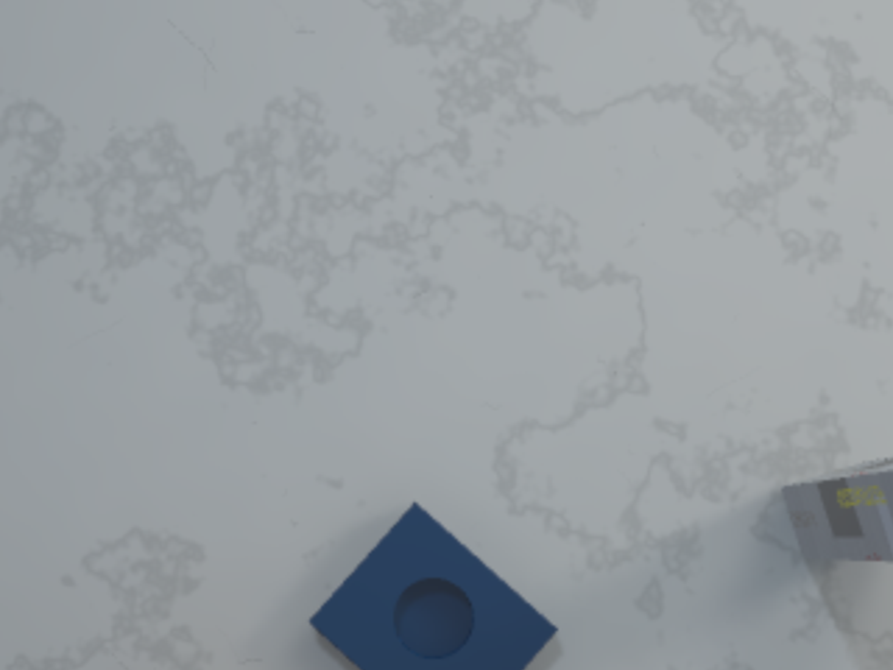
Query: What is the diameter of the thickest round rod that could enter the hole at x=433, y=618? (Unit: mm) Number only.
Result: 27
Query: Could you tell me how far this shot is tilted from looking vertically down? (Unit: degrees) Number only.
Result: 9
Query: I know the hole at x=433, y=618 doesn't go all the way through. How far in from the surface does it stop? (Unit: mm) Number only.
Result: 9
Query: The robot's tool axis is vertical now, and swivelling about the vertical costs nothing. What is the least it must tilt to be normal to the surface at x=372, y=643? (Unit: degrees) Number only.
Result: 0
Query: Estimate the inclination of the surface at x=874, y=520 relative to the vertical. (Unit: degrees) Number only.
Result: 0
